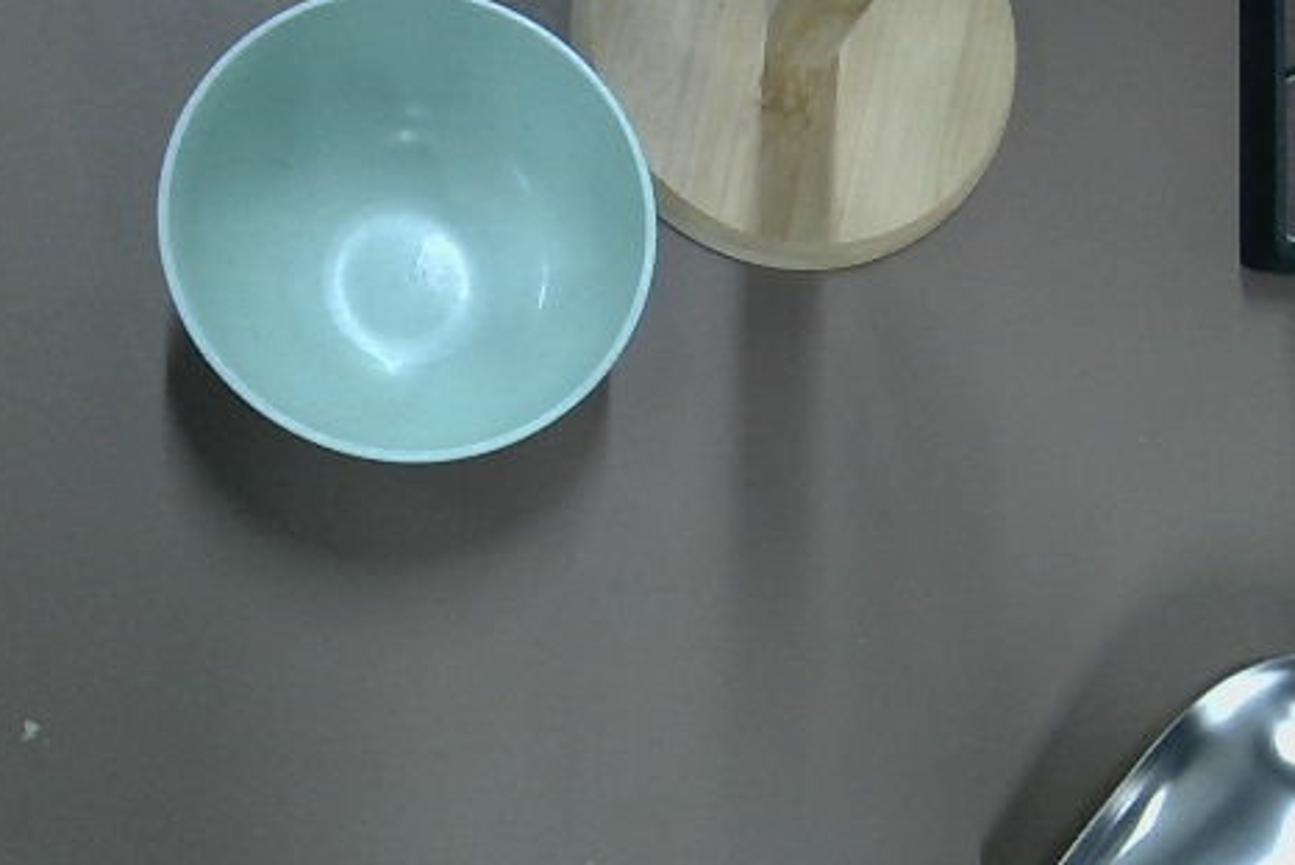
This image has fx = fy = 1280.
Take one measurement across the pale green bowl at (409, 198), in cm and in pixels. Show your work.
True span ≈ 13.3 cm
Opposite edges: (159, 223), (654, 223)
Apparent span = 654 − 159 = 495 px
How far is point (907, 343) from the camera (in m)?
0.42
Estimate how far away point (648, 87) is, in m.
0.41
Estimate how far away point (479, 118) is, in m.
0.38
